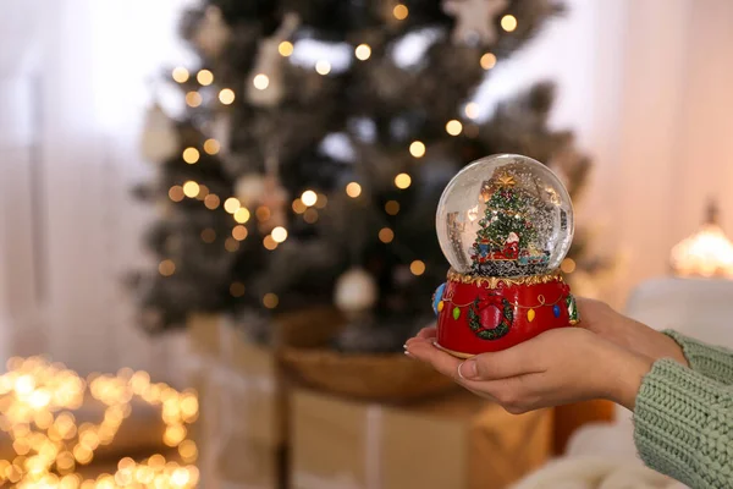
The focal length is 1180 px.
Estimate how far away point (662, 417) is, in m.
0.775
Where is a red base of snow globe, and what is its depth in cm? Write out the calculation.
Location: (500, 311)
Edges: (437, 320), (574, 300)
Apparent size = sqrt((574 - 437)^2 + (320 - 300)^2) = 138 px
Physical size ≈ 9.9 cm
Distance = focal length * physical size / apparent size = 1180 * 9.9 / 138 = 84.7 cm
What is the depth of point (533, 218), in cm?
84.5
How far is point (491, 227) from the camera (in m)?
0.841
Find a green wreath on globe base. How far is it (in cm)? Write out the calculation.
Location: (494, 330)
Edges: (468, 323), (513, 319)
Apparent size = sqrt((513 - 468)^2 + (323 - 319)^2) = 45 px
Physical size ≈ 3.2 cm
Distance = focal length * physical size / apparent size = 1180 * 3.2 / 45 = 83.9 cm
